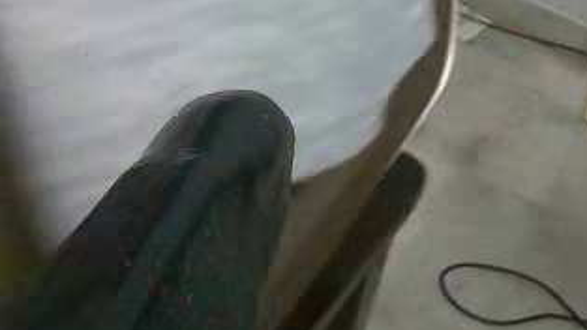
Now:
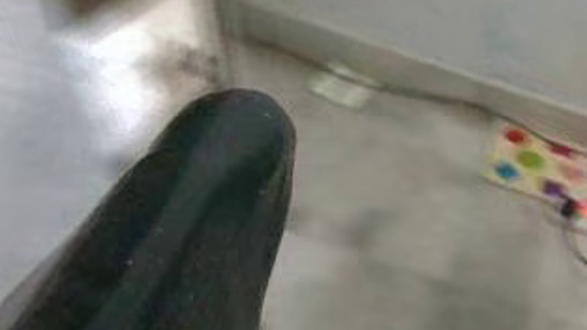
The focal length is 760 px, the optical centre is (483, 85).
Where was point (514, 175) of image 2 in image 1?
out of view
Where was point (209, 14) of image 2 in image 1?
out of view
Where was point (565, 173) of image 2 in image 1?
out of view
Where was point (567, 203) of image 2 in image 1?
out of view
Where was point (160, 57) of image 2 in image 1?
out of view
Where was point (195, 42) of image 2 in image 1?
out of view
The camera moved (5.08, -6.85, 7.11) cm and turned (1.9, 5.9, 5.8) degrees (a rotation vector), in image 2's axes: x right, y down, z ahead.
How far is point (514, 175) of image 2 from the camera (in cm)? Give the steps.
Same point in image 1: out of view, so can't triangulate
Depth by eye ≈ 138.4 cm
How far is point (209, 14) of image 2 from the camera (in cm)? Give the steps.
Same point in image 1: out of view, so can't triangulate
Depth by eye ≈ 34.6 cm
